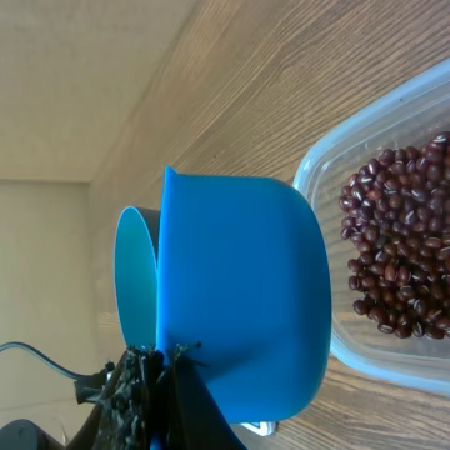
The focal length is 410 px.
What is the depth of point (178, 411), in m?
0.065
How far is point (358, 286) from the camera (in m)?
0.214
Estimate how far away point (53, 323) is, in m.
1.104
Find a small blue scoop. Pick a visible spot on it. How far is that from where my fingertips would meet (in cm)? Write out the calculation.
Where the fingertips would meet: at (165, 372), depth ≈ 9.5 cm
Small blue scoop: at (243, 295), depth ≈ 10.1 cm
Forward = object depth − fingertip depth = 10.1 − 9.5 = 0.6 cm
Right of the fingertips ≈ 1.9 cm
Down from the fingertips ≈ -1.7 cm
Total distance = √(forward² + right² + down²) = √(0.6² + 1.9² + (-1.7)²) = 2.6 cm
